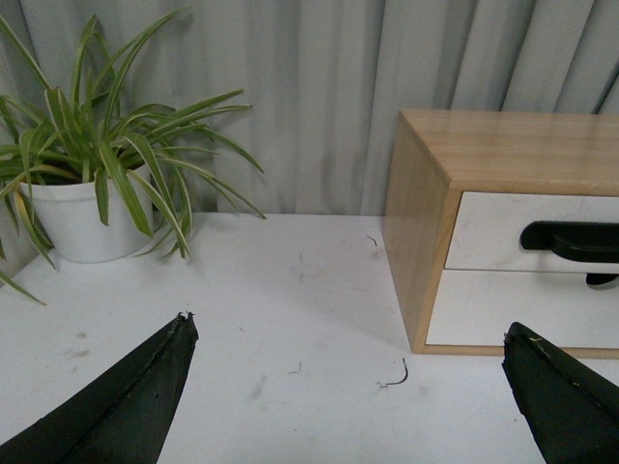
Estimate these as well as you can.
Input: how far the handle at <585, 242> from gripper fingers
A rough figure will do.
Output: about 31 cm
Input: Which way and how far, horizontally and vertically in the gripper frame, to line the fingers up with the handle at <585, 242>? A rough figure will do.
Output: right: 22 cm; down: 9 cm
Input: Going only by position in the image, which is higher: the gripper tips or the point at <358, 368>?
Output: the gripper tips
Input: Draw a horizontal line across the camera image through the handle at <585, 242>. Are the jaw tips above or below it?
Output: below
